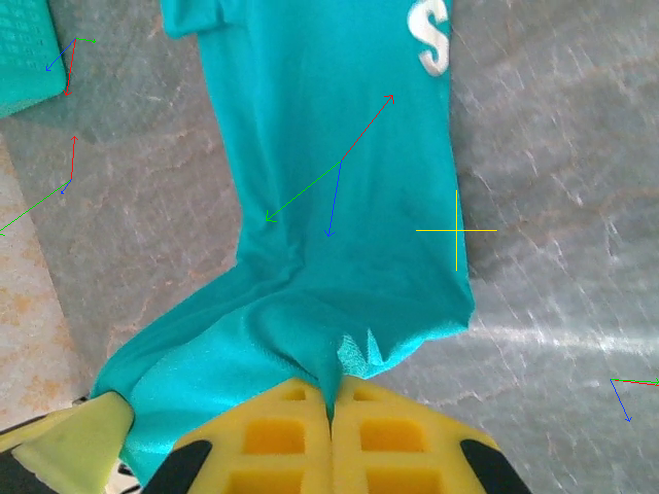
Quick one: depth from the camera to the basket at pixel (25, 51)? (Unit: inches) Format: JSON {"result_in": 14.2}
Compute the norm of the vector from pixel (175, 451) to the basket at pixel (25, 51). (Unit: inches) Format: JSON {"result_in": 17.4}
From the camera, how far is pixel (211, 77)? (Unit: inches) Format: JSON {"result_in": 10.9}
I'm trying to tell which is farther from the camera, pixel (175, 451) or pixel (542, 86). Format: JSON {"result": "pixel (542, 86)"}
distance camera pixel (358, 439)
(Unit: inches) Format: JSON {"result_in": 2.5}
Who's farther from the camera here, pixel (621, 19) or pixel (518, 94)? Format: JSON {"result": "pixel (518, 94)"}
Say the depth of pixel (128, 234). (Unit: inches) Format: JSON {"result_in": 16.3}
